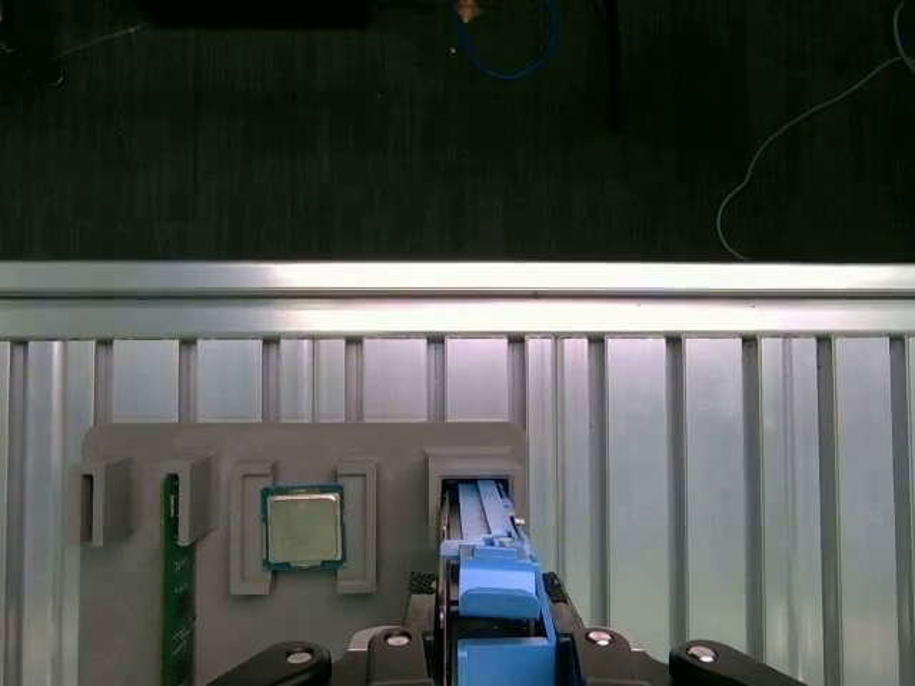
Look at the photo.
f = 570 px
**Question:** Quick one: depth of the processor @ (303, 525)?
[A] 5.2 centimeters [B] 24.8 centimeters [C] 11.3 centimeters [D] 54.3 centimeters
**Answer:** B

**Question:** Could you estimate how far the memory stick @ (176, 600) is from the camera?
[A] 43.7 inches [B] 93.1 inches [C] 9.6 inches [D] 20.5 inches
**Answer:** C

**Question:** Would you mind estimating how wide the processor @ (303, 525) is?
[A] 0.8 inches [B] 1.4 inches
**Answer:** B

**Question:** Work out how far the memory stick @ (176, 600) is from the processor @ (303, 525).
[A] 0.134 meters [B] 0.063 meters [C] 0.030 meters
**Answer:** B

